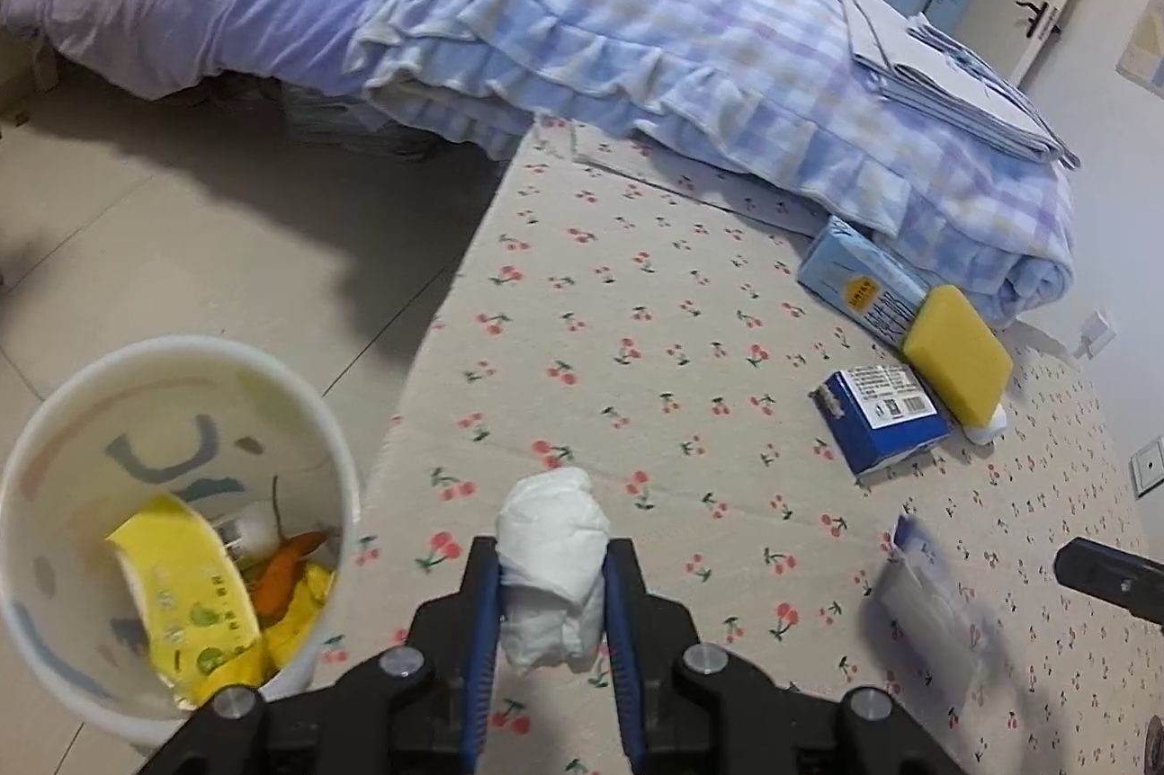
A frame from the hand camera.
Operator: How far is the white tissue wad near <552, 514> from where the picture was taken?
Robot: 11.6cm
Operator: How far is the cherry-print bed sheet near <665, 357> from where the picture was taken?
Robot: 28.7cm
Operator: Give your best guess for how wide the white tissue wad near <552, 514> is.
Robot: 2.0cm
